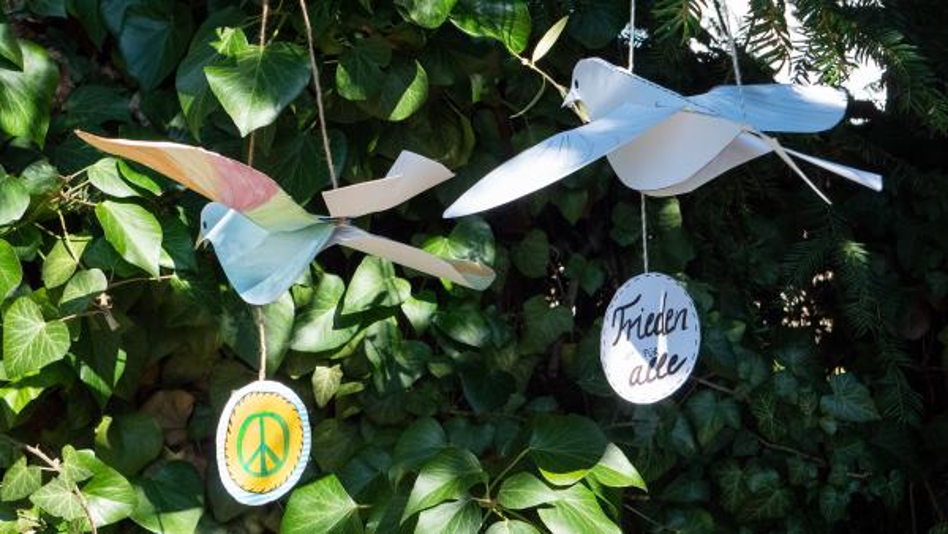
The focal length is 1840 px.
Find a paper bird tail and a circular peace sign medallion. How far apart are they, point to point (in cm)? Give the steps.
Paper bird tail: at (416, 258), depth ~ 114.1 cm
Circular peace sign medallion: at (263, 443), depth ~ 117.9 cm
Gap across the image ~ 15.4 cm
Depth gap = 117.9 - 114.1 = 3.8 cm
Straight-line distance = sqrt(gap across the image**2 + depth gap**2) = sqrt(15.4**2 + 3.8**2) = 15.9 cm
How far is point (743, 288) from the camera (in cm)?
157.7
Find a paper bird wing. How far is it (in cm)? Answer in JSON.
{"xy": [215, 179], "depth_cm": 107.6}
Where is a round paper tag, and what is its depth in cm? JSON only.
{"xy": [650, 338], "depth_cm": 123.6}
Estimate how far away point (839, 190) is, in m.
1.621
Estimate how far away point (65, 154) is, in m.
1.412
